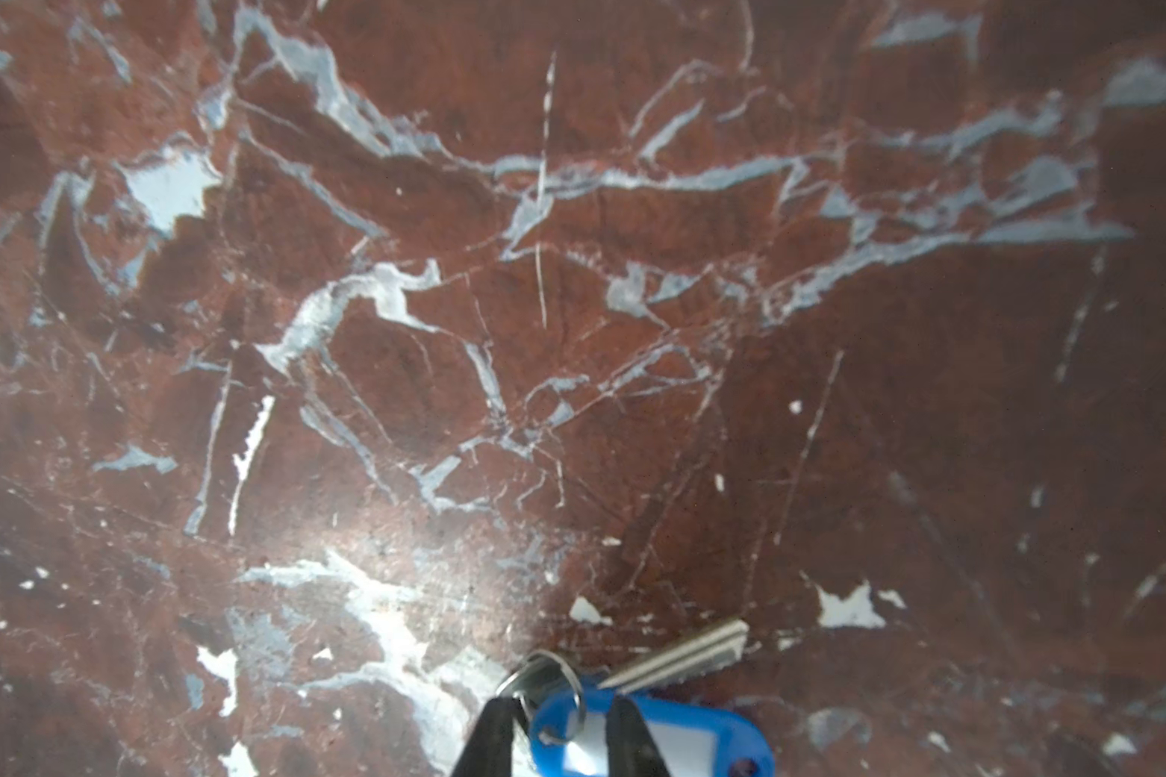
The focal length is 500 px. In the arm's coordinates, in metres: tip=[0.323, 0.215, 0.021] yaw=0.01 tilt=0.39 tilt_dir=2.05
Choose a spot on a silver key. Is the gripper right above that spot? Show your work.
Silver key: pixel (689, 655)
Where the gripper would land: (553, 699)
Error right in the picture ≈ 0.026 m
Error up in the picture ≈ 0.008 m
Picture right, in the arm's axes = (cos(yaw), sin(yaw)) = (cos(0.01), sin(0.01)) = (1.000, 0.010)
Picture up, in the arm's axes = (-sin(yaw), cos(yaw)) = (-0.010, 1.000)
Move = error right · picture right + error up · picture up = 0.026 · (1.000, 0.010) + 0.008 · (-0.010, 1.000) = (0.026, 0.008) m
Target = tip + move = (0.323, 0.215) + (0.026, 0.008) = (0.349, 0.223) m
Length of the move = √(0.026² + 0.008²) = 0.027 m
Lined up (within 0.02 m)? 0.027 ≥ 0.02, so no
